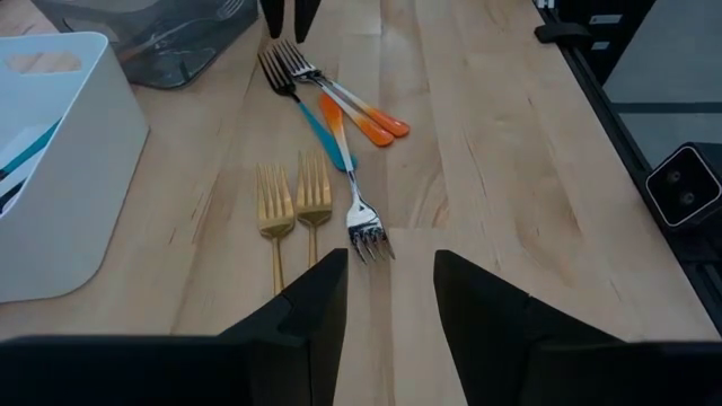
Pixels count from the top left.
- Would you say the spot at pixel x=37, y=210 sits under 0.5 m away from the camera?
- yes
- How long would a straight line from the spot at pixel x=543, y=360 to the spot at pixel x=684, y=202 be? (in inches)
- 10.4 in
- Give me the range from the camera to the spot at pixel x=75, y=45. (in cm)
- 28.8 cm
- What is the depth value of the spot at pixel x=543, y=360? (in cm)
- 5.5 cm
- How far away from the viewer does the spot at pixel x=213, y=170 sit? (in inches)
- 12.0 in
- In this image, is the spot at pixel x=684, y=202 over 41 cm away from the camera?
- no
